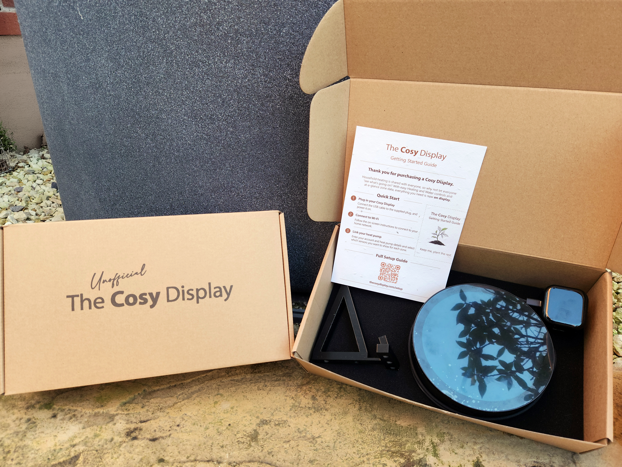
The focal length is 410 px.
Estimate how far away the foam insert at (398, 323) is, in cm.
53.7
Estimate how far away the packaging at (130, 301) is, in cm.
53.1
